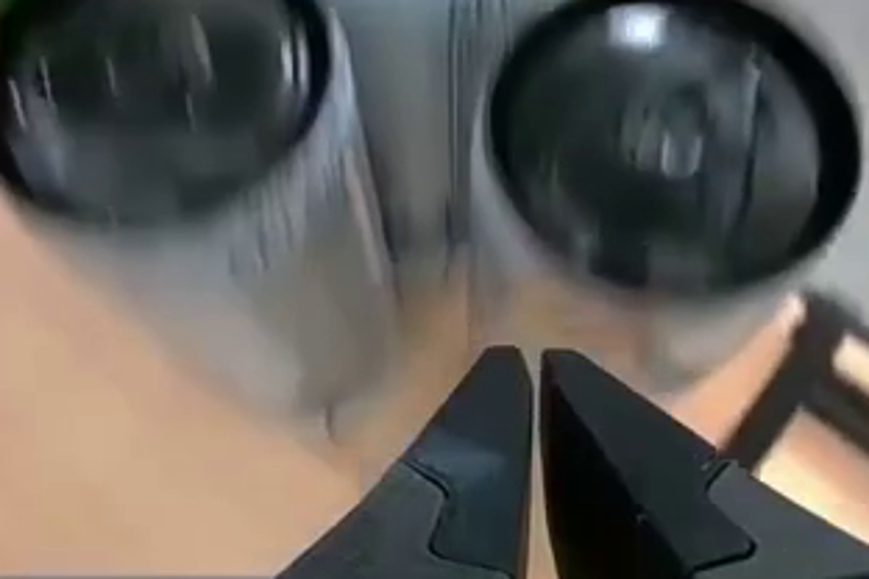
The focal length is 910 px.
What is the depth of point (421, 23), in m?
0.15
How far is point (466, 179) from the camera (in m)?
0.21
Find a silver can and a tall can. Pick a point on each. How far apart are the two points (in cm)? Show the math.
Silver can: pixel (667, 162), depth ≈ 12.9 cm
Tall can: pixel (157, 98), depth ≈ 12.9 cm
Offset across the image ≈ 7.3 cm
Depth offset = 12.9 - 12.9 = 0.0 cm
Total distance = sqrt(offset across the image^2 + depth offset^2) = sqrt(7.3^2 + 0.0^2) = 7.3 cm
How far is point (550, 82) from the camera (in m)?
0.14
